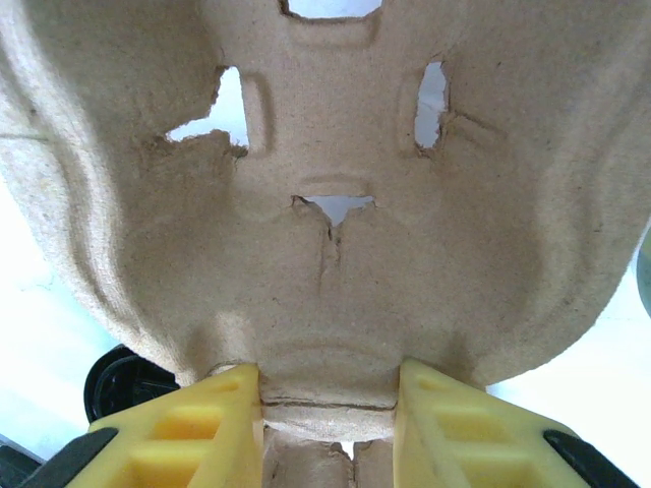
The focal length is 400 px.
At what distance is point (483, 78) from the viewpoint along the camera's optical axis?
7.3cm

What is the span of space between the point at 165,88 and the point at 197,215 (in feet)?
0.09

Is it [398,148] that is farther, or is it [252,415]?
[398,148]

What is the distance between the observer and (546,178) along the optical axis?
0.06 metres

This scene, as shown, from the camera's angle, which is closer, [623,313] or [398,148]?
[398,148]

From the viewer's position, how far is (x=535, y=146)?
0.07m

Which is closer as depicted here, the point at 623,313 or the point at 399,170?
the point at 399,170

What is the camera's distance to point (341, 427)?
0.267 ft

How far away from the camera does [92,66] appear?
0.201 feet

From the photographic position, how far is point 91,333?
0.748 feet

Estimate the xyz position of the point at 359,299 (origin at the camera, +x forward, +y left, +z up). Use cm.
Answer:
(8.6, -0.8, -1.2)

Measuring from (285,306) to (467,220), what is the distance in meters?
0.04

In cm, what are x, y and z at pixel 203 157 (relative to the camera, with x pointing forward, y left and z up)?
(8.5, 2.6, 1.9)

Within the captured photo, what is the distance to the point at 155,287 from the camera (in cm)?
8.1

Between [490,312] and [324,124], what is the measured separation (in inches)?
2.17

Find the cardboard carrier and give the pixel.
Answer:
[326, 203]

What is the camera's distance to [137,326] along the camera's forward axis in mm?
80

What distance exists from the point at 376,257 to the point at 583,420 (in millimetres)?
124
